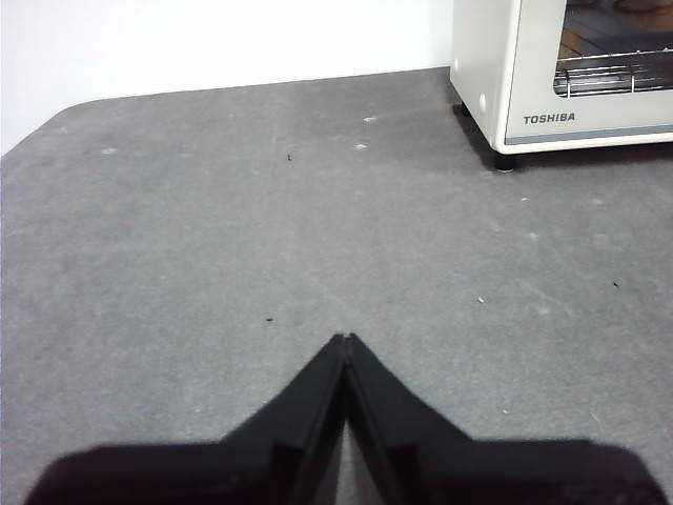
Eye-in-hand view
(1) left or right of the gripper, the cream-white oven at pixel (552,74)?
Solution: right
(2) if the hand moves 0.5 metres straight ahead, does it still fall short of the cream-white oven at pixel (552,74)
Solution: no
